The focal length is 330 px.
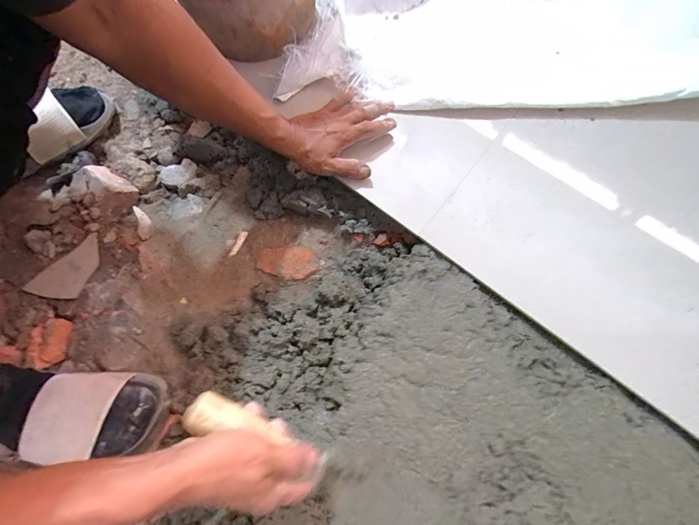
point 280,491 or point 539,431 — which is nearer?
point 280,491

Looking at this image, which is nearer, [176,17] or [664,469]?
[176,17]

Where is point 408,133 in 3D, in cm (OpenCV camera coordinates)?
(8.7, -19.1, 49.6)

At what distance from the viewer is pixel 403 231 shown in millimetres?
462

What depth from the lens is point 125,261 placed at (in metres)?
0.487

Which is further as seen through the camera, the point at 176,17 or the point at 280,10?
the point at 280,10

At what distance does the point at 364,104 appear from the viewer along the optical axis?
18.12 inches

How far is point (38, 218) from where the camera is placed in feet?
1.643

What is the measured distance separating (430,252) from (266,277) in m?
0.231

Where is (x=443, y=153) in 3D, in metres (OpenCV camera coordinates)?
(0.133, -0.154, 0.471)

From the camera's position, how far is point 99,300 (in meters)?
0.477

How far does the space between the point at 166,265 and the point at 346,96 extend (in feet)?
1.171

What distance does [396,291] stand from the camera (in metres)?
0.421

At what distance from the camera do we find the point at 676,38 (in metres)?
0.562

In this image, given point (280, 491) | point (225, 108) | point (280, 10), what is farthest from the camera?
point (280, 10)

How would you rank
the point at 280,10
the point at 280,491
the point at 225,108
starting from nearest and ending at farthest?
the point at 280,491 < the point at 225,108 < the point at 280,10

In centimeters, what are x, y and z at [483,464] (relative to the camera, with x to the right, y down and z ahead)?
(14.9, 22.4, 37.0)

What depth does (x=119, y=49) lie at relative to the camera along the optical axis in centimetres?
27.7

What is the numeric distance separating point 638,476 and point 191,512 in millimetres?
491

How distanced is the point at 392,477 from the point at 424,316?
0.181m

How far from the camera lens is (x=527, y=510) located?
0.357m

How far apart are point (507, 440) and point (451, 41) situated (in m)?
0.830

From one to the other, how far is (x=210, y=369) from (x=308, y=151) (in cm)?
31.3
